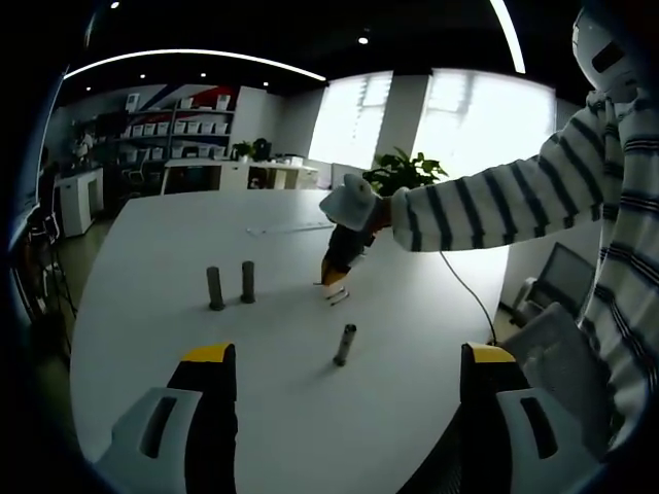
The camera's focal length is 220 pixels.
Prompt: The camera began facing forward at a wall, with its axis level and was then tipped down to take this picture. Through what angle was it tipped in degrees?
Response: 23

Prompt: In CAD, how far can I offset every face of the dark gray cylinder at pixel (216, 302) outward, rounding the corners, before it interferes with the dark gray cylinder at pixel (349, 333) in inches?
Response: 6.9

